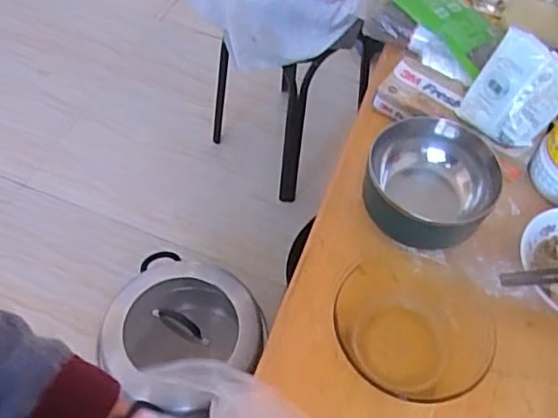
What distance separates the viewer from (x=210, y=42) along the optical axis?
2037 millimetres

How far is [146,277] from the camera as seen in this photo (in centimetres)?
128.1

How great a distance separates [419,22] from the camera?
902 mm

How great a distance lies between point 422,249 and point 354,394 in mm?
199

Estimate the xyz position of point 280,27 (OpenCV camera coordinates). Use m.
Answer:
(0.002, -0.358, 1.168)

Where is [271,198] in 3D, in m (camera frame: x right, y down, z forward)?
(-0.023, -0.032, 1.732)

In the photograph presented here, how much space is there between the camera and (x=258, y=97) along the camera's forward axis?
2076 millimetres

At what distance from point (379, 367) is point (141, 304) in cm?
69.3

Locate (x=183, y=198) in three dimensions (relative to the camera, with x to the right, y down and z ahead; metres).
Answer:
(-0.278, -0.032, 1.722)

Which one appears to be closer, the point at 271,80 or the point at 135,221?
the point at 135,221

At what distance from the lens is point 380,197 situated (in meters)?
0.703

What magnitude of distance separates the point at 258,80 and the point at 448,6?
3.923 feet

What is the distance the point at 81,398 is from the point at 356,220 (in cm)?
46.9

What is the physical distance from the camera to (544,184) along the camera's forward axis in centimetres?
78.9

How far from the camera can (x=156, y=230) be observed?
1644 millimetres

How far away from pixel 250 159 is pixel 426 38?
3.057 feet

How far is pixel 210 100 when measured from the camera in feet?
6.254

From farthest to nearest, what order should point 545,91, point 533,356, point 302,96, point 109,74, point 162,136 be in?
point 109,74, point 162,136, point 302,96, point 545,91, point 533,356

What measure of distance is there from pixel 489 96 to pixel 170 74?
1.384 m

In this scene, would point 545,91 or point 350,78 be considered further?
point 350,78

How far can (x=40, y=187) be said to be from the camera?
169.4 centimetres

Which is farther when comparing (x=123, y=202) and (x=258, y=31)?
(x=123, y=202)

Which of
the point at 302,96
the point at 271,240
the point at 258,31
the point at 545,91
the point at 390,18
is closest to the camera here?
the point at 545,91
